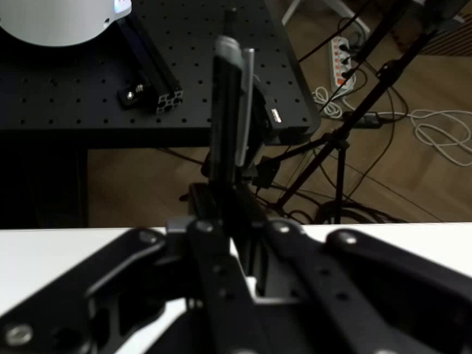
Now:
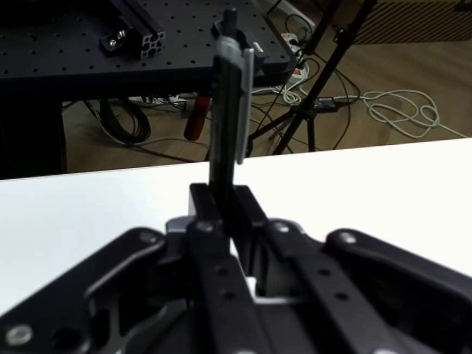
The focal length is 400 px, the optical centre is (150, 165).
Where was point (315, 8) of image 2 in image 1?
[374, 9]
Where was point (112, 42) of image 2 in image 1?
[129, 95]
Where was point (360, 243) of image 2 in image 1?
on the gripper
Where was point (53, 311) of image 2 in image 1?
on the gripper
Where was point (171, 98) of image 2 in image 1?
hidden
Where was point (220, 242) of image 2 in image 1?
on the gripper
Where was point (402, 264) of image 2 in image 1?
on the gripper
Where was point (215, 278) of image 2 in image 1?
on the gripper
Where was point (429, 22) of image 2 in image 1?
out of view
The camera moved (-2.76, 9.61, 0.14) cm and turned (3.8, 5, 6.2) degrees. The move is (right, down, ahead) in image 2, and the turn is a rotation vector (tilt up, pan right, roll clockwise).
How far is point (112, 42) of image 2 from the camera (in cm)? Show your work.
Match in image 1: (129, 95)
Lens distortion: small
With the camera's turn undone = (129, 95) rotated by (-3.8, -5, -6.2) degrees = (88, 126)
Shift in y = 126 - 42 = 84 px
Pixels from centre = 126 - 165 = -39 px
Depth = (focal length × move down - pixels from centre × move ahead) / shift = (400 × 9.61 - (-39) × 0.14) / 84 = (3844 - (-5.46)) / 84 = 3849.46 / 84 = 45.8 cm
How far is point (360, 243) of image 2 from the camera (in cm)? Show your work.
Match in image 1: it moves with the camera, so can't triangulate
Depth ≈ 11.7 cm
